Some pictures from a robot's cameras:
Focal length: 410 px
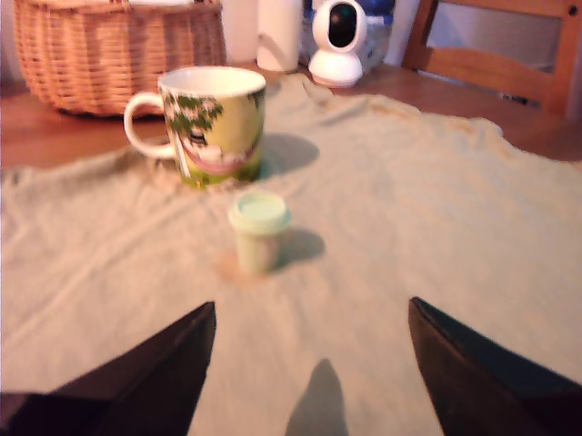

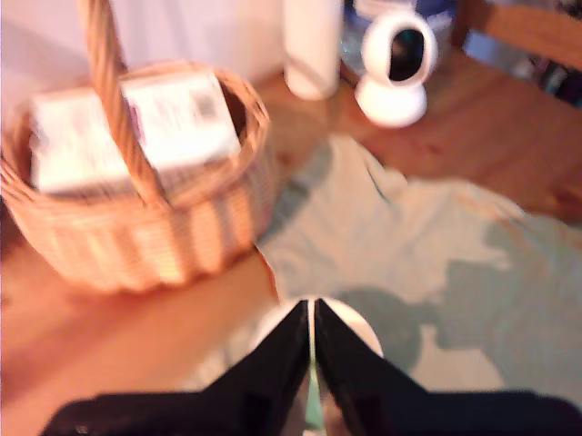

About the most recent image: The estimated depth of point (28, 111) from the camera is 0.332 meters.
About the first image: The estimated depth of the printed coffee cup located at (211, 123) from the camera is 0.296 meters.
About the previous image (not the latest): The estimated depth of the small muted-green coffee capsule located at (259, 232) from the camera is 0.222 meters.
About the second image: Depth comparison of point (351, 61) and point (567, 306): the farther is point (351, 61).
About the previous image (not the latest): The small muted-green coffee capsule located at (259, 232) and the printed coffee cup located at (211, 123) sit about 0.113 meters from each other.
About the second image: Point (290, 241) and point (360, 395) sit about 0.325 meters from each other.
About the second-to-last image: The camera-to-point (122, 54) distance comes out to 0.400 meters.
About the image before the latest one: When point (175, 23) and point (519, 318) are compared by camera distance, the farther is point (175, 23).
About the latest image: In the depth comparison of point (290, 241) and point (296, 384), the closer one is point (296, 384).
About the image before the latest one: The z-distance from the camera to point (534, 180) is 0.376 meters.
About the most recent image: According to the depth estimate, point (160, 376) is 0.324 meters from the camera.
